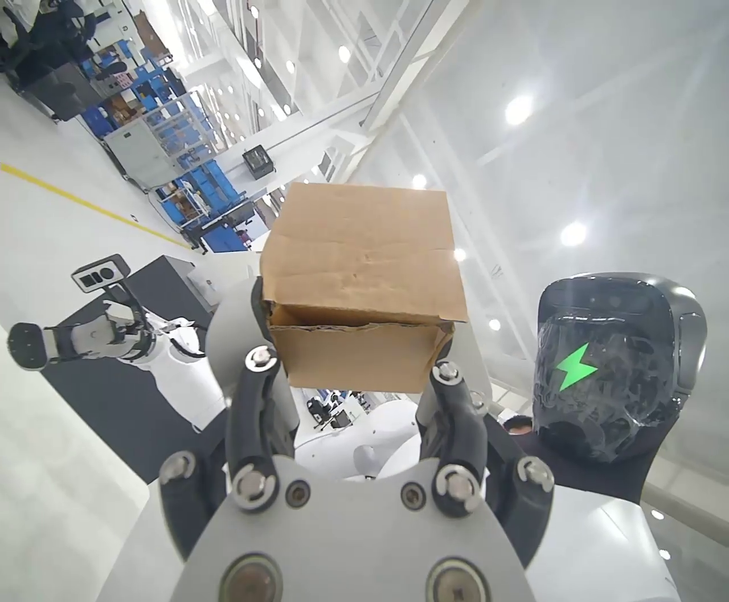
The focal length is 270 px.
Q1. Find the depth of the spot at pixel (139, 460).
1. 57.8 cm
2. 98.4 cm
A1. 2. 98.4 cm

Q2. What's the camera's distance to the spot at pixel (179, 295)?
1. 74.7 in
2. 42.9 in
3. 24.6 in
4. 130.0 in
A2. 2. 42.9 in

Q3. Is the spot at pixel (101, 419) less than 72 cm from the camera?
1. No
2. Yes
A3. 1. No

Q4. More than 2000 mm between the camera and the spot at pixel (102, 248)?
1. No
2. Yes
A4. 2. Yes

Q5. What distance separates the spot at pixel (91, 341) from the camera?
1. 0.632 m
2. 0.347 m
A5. 2. 0.347 m

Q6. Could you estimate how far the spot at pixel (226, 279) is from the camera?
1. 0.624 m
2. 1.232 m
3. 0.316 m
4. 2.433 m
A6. 2. 1.232 m

